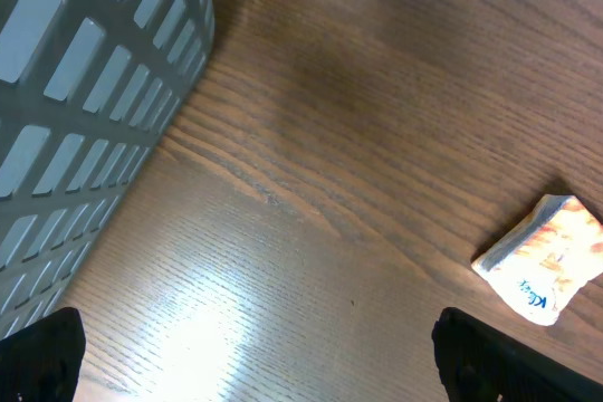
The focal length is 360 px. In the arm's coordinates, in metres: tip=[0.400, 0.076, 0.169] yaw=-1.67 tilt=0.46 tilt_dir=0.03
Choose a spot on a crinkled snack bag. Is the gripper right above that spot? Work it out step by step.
Crinkled snack bag: pixel (536, 267)
Going straight down, the gripper lands at: (268, 245)
Gap right in the picture ≈ 0.174 m
Gap up in the picture ≈ -0.007 m
Picture right, in the arm's axes = (cos(yaw), sin(yaw)) = (cos(-1.67), sin(-1.67)) = (-0.099, -0.995)
Picture up, in the arm's axes = (-sin(yaw), cos(yaw)) = (0.995, -0.099)
Move = gap right × picture right + gap up × picture up = 0.174 × (-0.099, -0.995) + (-0.007) × (0.995, -0.099) = (-0.024, -0.172) m
New position = tip + move = (0.400, 0.076) + (-0.024, -0.172) = (0.376, -0.096) m
Distance to move = √((-0.024)² + (-0.172)²) = 0.174 m
Lined up (within 0.02 m)? 0.174 ≥ 0.02, so no
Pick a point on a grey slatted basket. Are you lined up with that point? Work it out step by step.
Grey slatted basket: pixel (45, 84)
Going straight down, the gripper lands at: (268, 245)
Gap right in the picture ≈ -0.069 m
Gap up in the picture ≈ 0.069 m
Picture right, in the arm's axes = (cos(yaw), sin(yaw)) = (cos(-1.67), sin(-1.67)) = (-0.099, -0.995)
Picture up, in the arm's axes = (-sin(yaw), cos(yaw)) = (0.995, -0.099)
Move = gap right × picture right + gap up × picture up = -0.069 × (-0.099, -0.995) + 0.069 × (0.995, -0.099) = (0.075, 0.062) m
New position = tip + move = (0.400, 0.076) + (0.075, 0.062) = (0.475, 0.138) m
Distance to move = √(0.075² + 0.062²) = 0.097 m
Lined up (within 0.02 m)? 0.097 ≥ 0.02, so no
